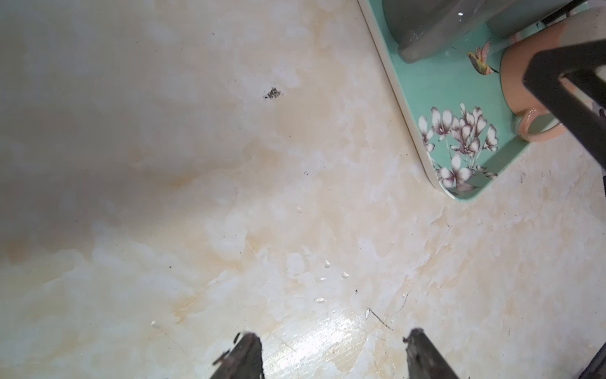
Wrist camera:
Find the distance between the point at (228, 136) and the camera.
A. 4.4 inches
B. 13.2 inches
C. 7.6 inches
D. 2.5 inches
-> C. 7.6 inches
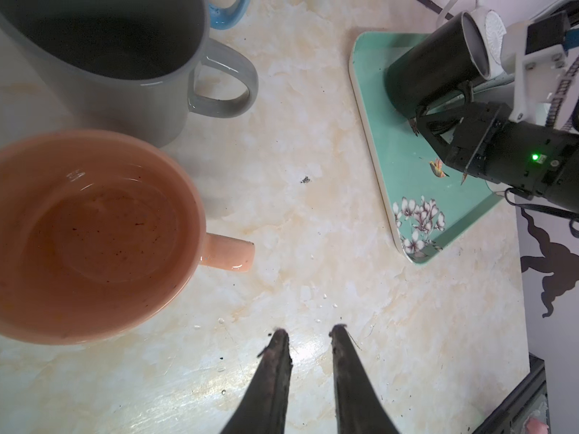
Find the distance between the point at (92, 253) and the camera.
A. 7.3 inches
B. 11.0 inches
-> A. 7.3 inches
